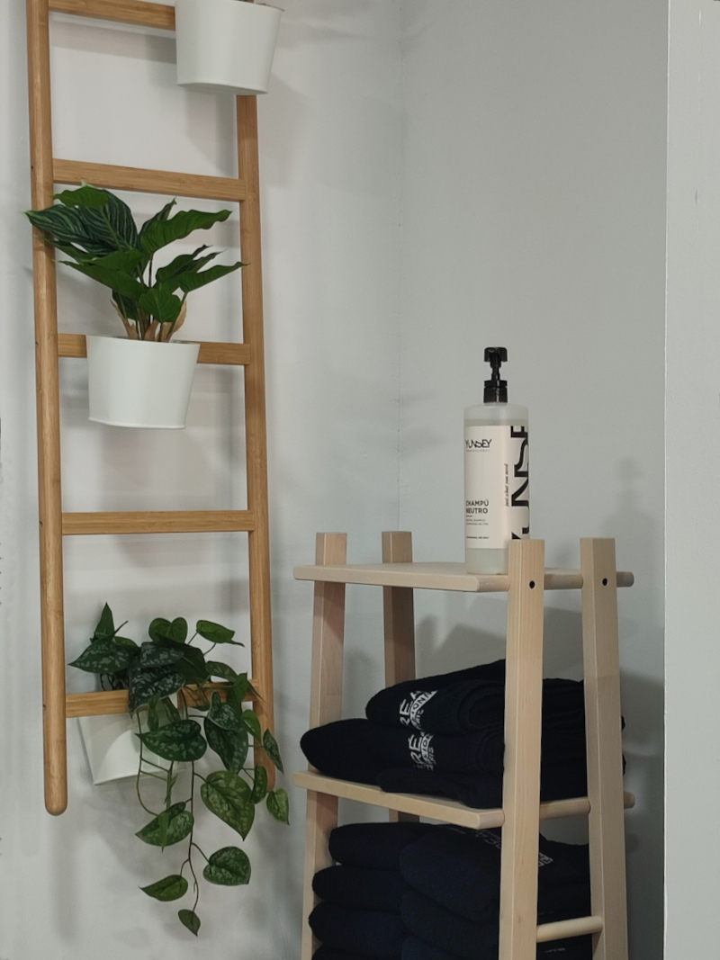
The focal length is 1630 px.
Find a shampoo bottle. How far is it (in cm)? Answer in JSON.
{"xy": [495, 473], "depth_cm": 195.6}
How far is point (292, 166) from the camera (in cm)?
256.6
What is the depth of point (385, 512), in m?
2.66
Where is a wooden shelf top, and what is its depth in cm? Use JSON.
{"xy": [441, 577], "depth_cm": 192.8}
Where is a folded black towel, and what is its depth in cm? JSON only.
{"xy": [421, 750], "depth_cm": 199.2}
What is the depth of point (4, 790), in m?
2.27
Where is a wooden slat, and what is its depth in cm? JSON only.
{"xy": [255, 414], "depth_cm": 239.7}
